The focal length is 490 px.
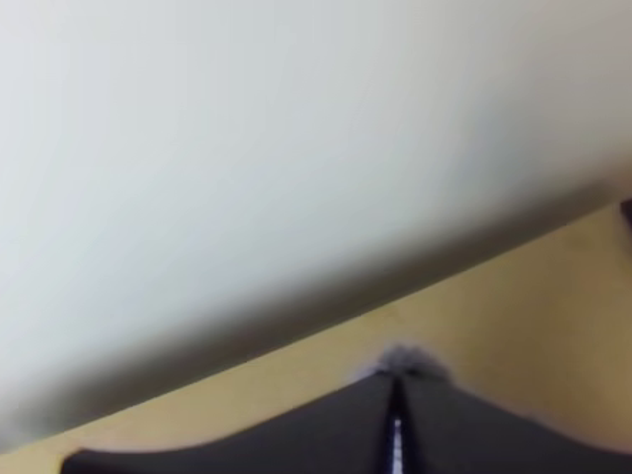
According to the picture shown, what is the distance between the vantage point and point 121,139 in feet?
1.89

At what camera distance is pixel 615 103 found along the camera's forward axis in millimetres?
835

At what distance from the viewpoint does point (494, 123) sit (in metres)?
0.76

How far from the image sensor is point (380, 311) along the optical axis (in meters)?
0.61

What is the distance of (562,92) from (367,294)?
509 mm

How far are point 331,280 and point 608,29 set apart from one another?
683 millimetres

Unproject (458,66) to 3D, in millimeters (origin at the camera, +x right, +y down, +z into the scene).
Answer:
(205, -256, 678)

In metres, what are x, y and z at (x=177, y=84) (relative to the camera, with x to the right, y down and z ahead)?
(-0.173, -0.184, 0.567)

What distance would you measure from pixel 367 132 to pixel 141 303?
0.42 metres

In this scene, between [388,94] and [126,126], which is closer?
[126,126]

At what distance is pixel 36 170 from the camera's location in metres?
0.56

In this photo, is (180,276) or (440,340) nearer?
(440,340)

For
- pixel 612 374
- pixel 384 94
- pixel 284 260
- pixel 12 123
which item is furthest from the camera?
pixel 284 260

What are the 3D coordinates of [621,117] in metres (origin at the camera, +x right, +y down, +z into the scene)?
(0.628, -0.260, 0.865)

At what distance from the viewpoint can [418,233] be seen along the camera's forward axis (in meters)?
0.83

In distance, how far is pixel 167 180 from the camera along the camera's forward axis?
2.059 feet

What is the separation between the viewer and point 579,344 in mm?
502

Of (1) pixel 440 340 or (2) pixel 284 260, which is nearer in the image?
(1) pixel 440 340

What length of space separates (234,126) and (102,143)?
17.3 centimetres

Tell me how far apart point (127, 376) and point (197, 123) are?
447 millimetres

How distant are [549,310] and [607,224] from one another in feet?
0.71

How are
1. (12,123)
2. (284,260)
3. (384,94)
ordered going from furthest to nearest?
(284,260) → (384,94) → (12,123)

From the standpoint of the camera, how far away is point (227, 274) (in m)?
0.74
